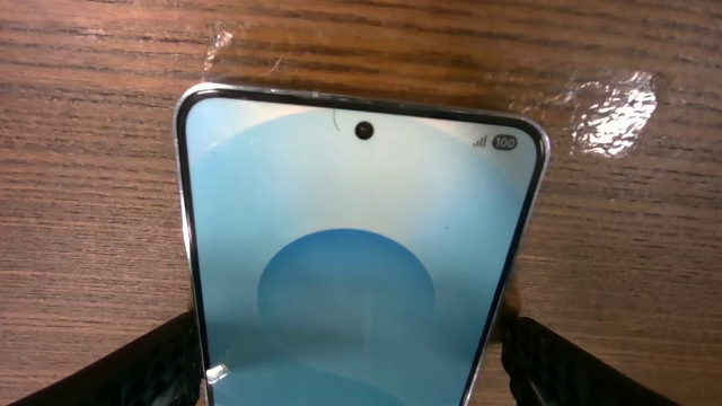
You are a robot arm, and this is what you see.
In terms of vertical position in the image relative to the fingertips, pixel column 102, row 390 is further down.
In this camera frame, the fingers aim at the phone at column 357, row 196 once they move up.
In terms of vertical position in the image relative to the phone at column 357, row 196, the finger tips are further down.
